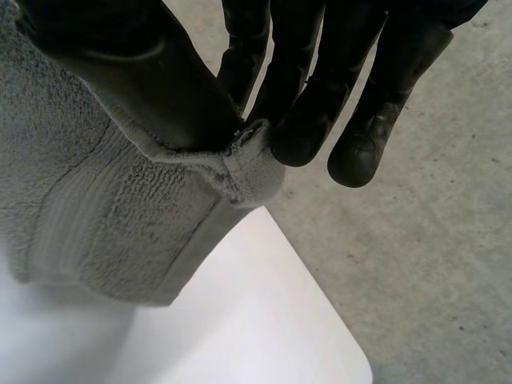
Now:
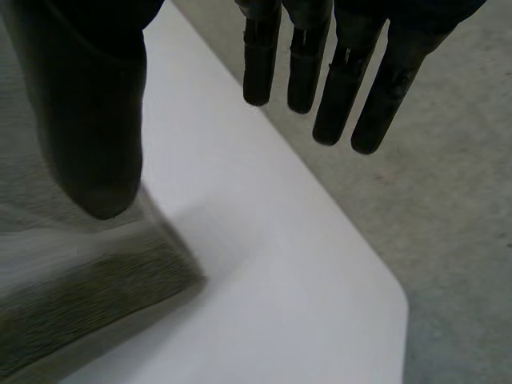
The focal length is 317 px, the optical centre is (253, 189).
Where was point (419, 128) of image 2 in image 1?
[384, 217]
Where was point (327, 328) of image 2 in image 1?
out of view
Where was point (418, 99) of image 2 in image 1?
[382, 193]
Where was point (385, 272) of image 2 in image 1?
[353, 344]
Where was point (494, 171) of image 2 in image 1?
[445, 260]
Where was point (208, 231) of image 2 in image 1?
[195, 297]
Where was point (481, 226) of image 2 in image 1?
[436, 308]
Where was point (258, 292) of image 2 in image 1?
[232, 354]
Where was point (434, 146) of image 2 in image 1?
[396, 234]
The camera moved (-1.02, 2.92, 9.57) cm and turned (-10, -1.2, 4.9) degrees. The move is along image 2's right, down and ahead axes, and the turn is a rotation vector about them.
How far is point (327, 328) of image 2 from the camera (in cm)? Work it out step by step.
Same point in image 1: out of view, so can't triangulate
Estimated depth ≈ 41.6 cm
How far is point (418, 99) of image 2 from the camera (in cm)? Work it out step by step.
Same point in image 1: (382, 193)
Lens distortion: small
Corrected for the turn = (382, 193) rotated by (10, 1.2, -4.9) degrees = (389, 125)
Disparity in x = 389 - 418 = -29 px
Pixels from centre = 389 - 253 = 136 px
Depth = (focal length · move right - pixels from centre · move ahead) / disparity = (317 · (-1.02) - 136 · 9.57) / (-29) = (-323.34 - 1301.52) / (-29) = -1624.86 / (-29) = 56.0 cm
